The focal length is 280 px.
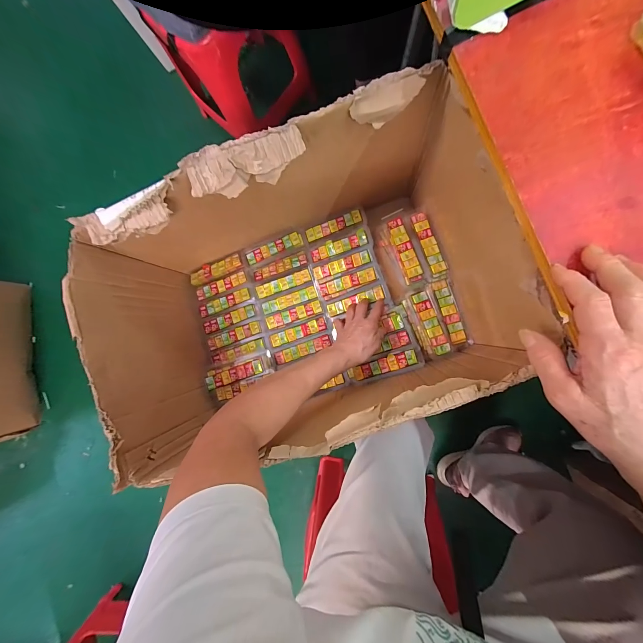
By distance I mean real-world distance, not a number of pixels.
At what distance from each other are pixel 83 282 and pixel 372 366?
18.47 inches

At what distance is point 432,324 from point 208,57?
0.832 m

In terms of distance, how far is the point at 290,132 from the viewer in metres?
0.332

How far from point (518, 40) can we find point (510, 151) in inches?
3.86

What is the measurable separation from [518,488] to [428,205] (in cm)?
58.9

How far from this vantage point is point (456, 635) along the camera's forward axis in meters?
0.213

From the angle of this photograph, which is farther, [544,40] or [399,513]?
[399,513]

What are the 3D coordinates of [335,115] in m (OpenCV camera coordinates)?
(0.016, -0.243, 0.330)

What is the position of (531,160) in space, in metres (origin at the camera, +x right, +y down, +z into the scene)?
(0.180, -0.137, 0.239)

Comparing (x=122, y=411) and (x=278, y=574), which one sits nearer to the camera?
(x=278, y=574)

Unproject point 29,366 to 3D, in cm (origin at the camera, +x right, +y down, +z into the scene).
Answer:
(-119.1, 18.2, 113.8)

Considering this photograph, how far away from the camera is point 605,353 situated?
188 millimetres

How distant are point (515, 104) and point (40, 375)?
1.695 meters

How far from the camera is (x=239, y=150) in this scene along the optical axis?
0.336 metres

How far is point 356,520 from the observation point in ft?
1.294

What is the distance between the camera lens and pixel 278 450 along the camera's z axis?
32.5cm

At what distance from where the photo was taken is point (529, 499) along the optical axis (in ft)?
1.735

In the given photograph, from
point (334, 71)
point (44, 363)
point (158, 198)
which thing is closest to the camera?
point (158, 198)

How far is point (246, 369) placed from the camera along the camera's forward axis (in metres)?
0.553

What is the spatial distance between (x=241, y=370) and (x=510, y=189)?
49.6 centimetres

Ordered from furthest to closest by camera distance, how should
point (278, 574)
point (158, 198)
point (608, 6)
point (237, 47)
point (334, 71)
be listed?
point (334, 71) → point (237, 47) → point (158, 198) → point (608, 6) → point (278, 574)

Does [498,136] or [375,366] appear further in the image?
[375,366]

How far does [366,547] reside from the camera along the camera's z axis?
37.7cm
